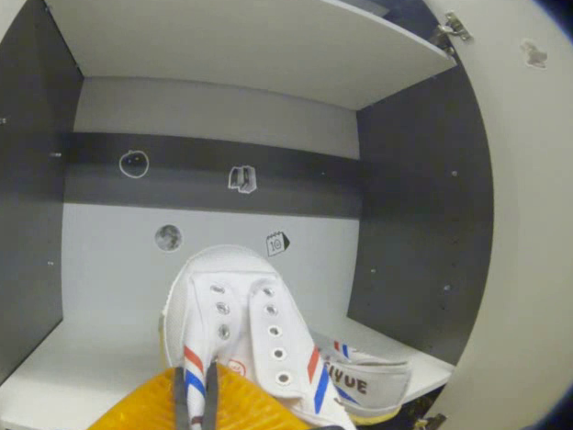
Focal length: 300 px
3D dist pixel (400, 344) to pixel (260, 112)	48.6 cm.
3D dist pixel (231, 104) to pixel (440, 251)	40.7 cm.
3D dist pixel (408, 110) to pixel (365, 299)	37.0 cm.
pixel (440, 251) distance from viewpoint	38.4 cm.
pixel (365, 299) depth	50.6 cm.
